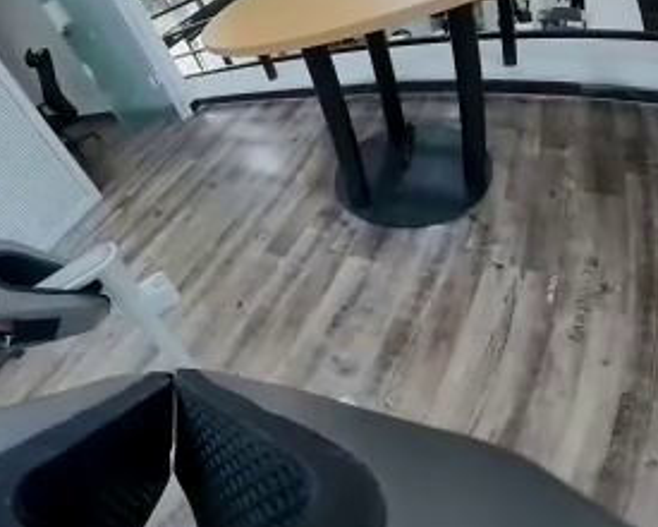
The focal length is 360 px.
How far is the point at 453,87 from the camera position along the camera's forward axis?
5.276 ft

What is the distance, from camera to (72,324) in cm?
20.0

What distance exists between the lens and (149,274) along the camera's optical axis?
55.30 inches

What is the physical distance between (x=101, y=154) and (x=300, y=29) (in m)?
2.567

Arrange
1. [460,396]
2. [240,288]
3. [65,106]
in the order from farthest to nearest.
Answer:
[65,106]
[240,288]
[460,396]

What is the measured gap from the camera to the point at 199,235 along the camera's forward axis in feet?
4.844

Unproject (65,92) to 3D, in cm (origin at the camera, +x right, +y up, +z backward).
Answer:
(-249.5, 167.4, -263.0)

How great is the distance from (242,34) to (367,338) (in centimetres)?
84.0

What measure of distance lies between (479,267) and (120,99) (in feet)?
9.165

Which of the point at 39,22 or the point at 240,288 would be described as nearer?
the point at 240,288

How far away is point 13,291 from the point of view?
16.6cm

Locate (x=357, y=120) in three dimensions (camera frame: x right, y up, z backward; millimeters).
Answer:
(163, 659, -1701)

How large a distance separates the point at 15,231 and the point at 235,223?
53.33 inches

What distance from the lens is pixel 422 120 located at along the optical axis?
5.087ft

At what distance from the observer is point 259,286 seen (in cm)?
124.0

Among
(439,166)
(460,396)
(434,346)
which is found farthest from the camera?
(439,166)

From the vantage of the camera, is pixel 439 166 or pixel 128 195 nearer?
pixel 439 166

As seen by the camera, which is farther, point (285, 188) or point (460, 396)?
point (285, 188)

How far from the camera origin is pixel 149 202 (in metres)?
1.747

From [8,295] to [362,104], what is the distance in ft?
6.053

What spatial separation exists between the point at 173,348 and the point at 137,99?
2.766 m

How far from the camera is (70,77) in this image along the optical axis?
7.923 feet

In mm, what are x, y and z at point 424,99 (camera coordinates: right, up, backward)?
(476, 721, -1645)
